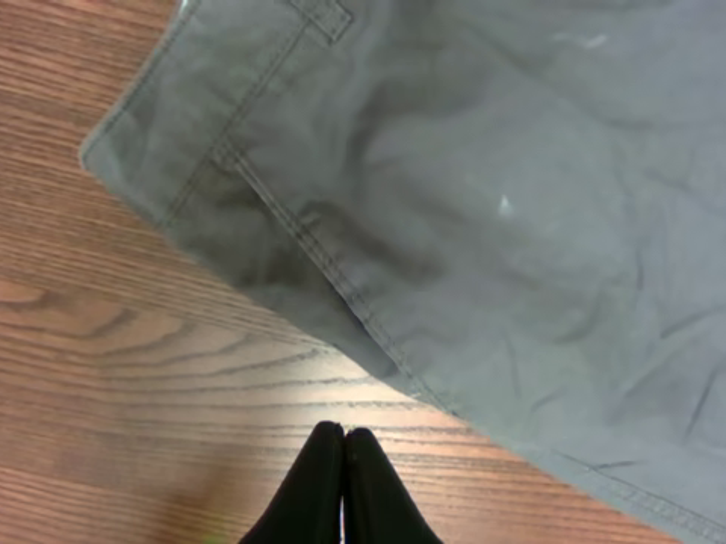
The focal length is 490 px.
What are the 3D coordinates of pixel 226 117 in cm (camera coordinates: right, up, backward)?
(-5.5, 6.2, -19.6)

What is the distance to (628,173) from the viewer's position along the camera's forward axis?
206 mm

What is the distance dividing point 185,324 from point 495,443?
0.173 meters

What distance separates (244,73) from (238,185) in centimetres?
4.4

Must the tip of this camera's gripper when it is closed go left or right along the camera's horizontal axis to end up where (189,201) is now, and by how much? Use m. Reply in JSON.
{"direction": "left", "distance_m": 0.070}

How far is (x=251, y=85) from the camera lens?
19.2 centimetres

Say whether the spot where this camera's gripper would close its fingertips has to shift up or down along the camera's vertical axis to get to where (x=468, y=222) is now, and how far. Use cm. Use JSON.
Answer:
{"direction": "up", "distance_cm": 5.5}

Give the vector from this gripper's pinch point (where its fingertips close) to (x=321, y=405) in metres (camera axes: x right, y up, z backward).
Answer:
(-0.018, -0.036, -0.160)

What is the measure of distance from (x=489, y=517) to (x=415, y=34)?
25.6cm

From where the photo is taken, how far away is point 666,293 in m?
0.224

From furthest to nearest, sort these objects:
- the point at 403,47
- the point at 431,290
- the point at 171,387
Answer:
the point at 171,387, the point at 431,290, the point at 403,47

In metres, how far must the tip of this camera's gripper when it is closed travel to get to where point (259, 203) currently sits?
0.135

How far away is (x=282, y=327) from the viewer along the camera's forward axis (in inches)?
9.40

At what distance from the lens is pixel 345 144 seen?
20.0 cm

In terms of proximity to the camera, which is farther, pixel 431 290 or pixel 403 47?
pixel 431 290

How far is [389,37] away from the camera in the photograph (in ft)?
0.612

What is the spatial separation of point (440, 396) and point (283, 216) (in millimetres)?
117

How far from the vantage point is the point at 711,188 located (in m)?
0.208

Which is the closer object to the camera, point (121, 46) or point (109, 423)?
point (121, 46)

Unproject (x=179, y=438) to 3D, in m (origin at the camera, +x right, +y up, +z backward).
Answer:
(-0.100, -0.091, -0.264)

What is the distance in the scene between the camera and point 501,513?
0.281 m

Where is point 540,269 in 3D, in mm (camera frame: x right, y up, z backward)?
(78, 1, -218)

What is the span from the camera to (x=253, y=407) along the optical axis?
0.840ft

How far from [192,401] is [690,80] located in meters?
0.267

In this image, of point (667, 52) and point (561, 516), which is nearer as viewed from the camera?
point (667, 52)

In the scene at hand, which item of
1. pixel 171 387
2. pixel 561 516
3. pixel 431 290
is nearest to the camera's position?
pixel 431 290
